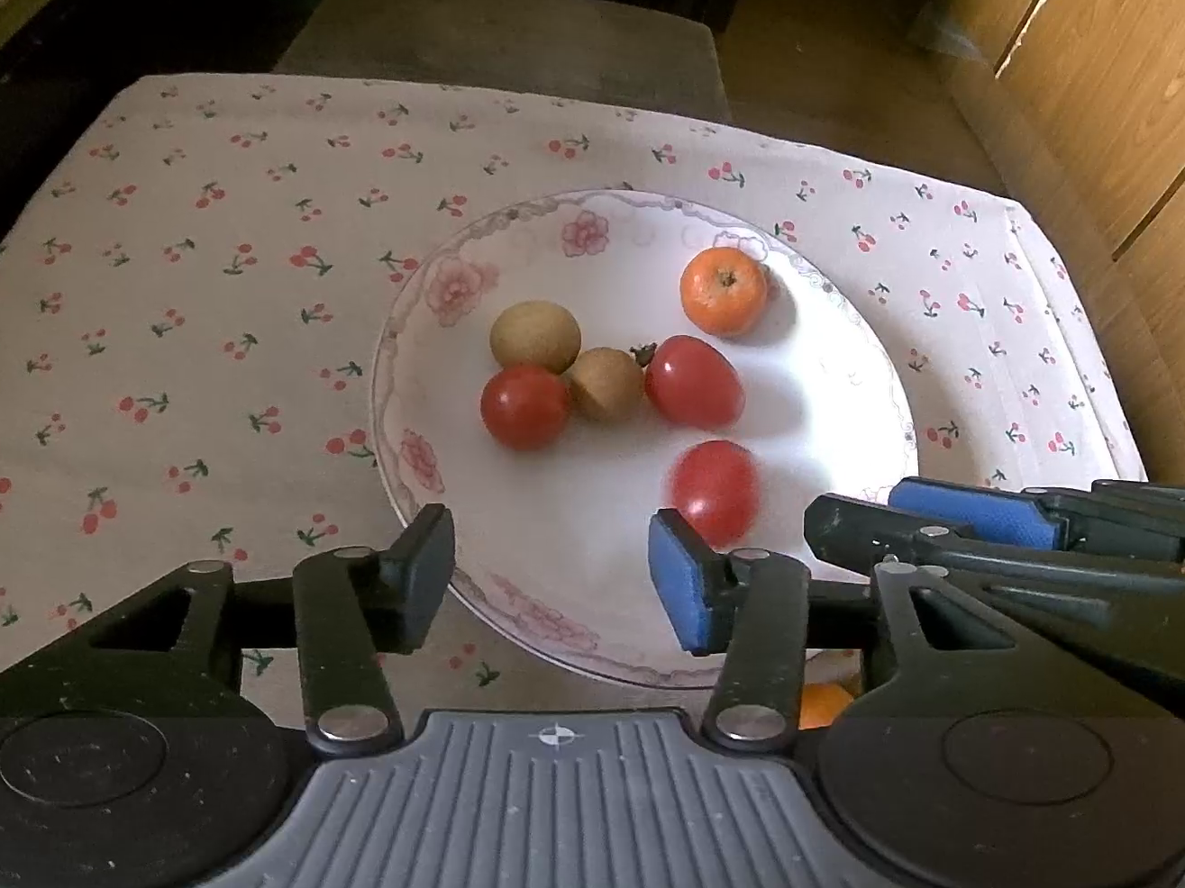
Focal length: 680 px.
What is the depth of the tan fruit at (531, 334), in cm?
23.2
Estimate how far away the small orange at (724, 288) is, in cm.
26.0
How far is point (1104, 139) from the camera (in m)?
0.65
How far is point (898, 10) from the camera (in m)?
1.16
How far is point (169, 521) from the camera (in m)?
0.19
